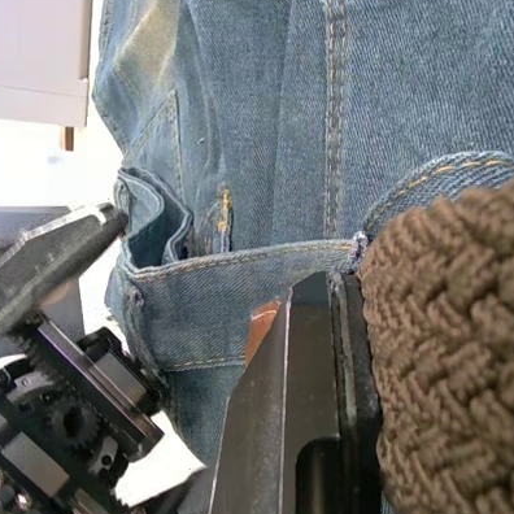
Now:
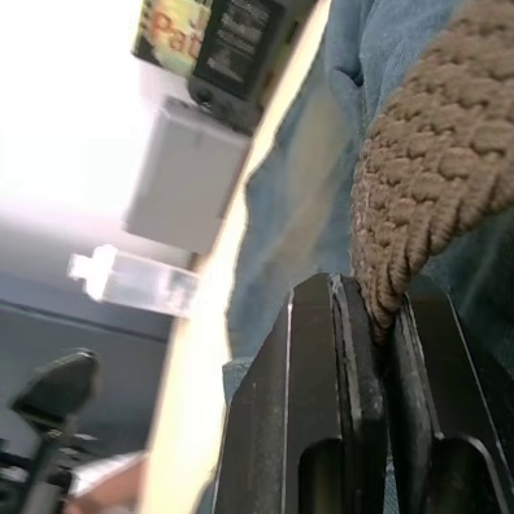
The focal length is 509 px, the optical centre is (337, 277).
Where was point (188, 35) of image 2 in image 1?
out of view
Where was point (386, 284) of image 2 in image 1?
moved
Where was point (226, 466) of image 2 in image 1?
on the gripper
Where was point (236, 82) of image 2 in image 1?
out of view
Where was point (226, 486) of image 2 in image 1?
on the gripper
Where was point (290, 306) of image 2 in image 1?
on the gripper
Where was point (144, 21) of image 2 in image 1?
out of view
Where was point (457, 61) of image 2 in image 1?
moved
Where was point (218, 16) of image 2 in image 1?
out of view
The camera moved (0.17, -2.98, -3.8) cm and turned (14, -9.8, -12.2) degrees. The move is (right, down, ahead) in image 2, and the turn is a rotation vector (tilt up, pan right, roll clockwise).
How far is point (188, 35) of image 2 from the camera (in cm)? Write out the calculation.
Match in image 1: out of view, so can't triangulate
Depth by eye ≈ 62.2 cm
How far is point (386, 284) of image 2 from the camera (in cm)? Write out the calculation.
Match in image 1: it moved, so can't triangulate
Depth by eye ≈ 7.1 cm
